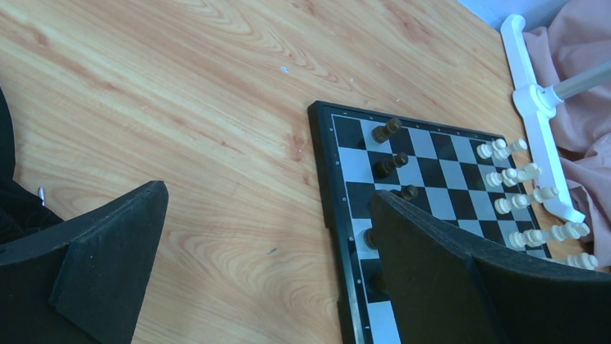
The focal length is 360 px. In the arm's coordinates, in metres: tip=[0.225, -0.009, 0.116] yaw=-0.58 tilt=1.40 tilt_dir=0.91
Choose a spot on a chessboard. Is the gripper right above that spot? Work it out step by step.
Chessboard: pixel (445, 170)
Spot straight below the gripper: (197, 249)
Offset right in the image ≈ 0.240 m
Offset up in the image ≈ 0.104 m
Image right, in the arm's axes = (cos(yaw), sin(yaw)) = (cos(-0.58), sin(-0.58)) = (0.836, -0.548)
Image up, in the arm's axes = (-sin(yaw), cos(yaw)) = (0.548, 0.836)
Move = offset right × image right + offset up × image up = 0.240 × (0.836, -0.548) + 0.104 × (0.548, 0.836) = (0.258, -0.045) m
Target = tip + move = (0.225, -0.009) + (0.258, -0.045) = (0.483, -0.054) m
Distance to move = √(0.258² + (-0.045)²) = 0.262 m
Lined up (within 0.02 m)? 0.262 ≥ 0.02, so no
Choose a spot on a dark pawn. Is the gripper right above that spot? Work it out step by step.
Dark pawn: pixel (382, 132)
Spot straight below the gripper: (197, 249)
Offset right in the image ≈ 0.150 m
Offset up in the image ≈ 0.119 m
Image right, in the arm's axes = (cos(yaw), sin(yaw)) = (cos(-0.58), sin(-0.58)) = (0.836, -0.548)
Image up, in the arm's axes = (-sin(yaw), cos(yaw)) = (0.548, 0.836)
Move = offset right × image right + offset up × image up = 0.150 × (0.836, -0.548) + 0.119 × (0.548, 0.836) = (0.191, 0.017) m
Target = tip + move = (0.225, -0.009) + (0.191, 0.017) = (0.416, 0.008) m
Distance to move = √(0.191² + 0.017²) = 0.192 m
Lined up (within 0.02 m)? 0.192 ≥ 0.02, so no
